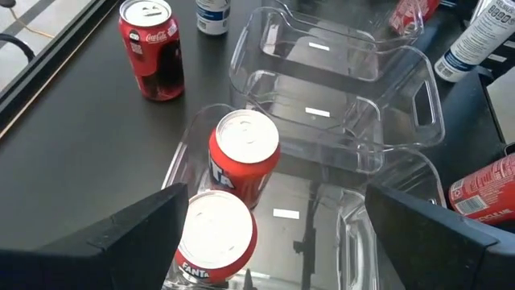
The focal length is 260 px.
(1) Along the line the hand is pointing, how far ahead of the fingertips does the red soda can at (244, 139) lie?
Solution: 11.9 cm.
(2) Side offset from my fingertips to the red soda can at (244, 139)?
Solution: Left: 2.4 cm.
